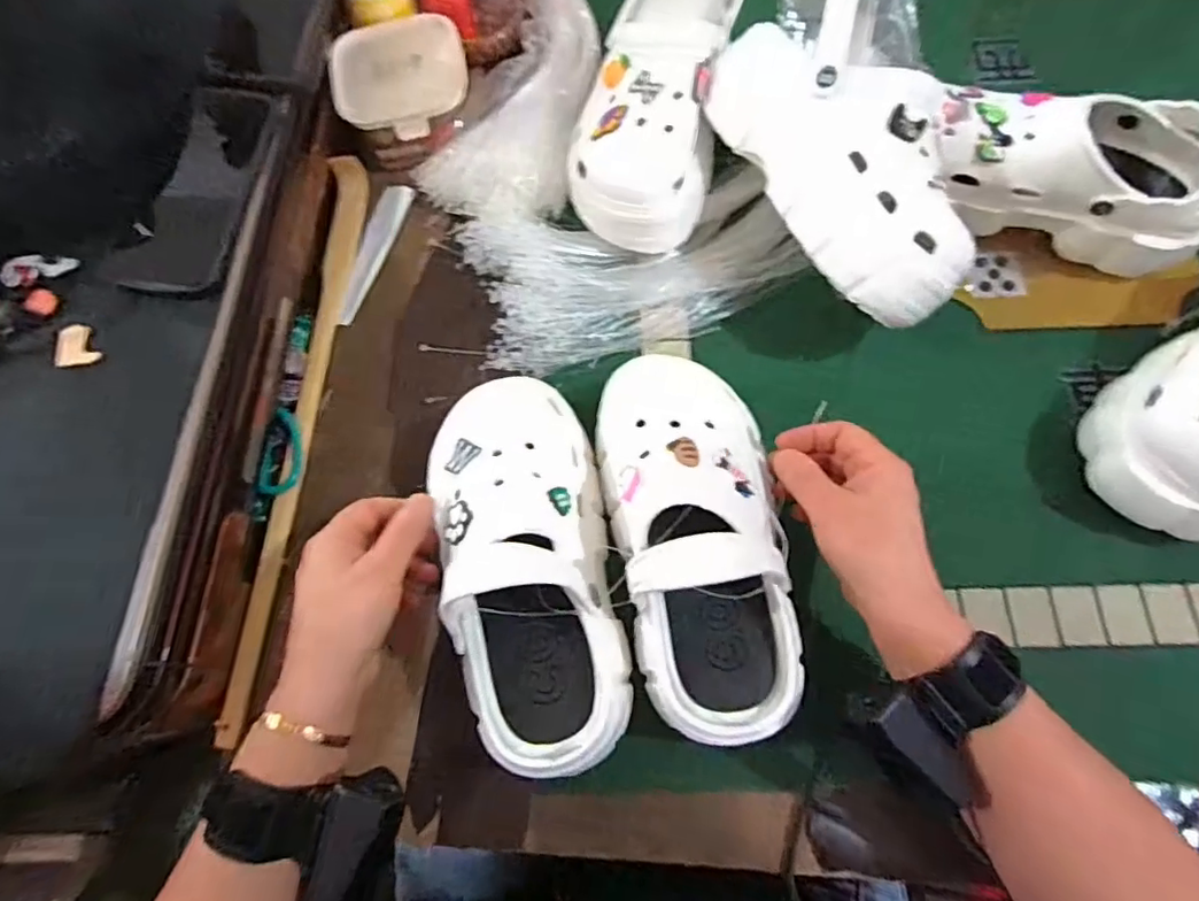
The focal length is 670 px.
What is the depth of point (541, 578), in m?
0.36
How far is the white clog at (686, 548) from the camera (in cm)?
41.1
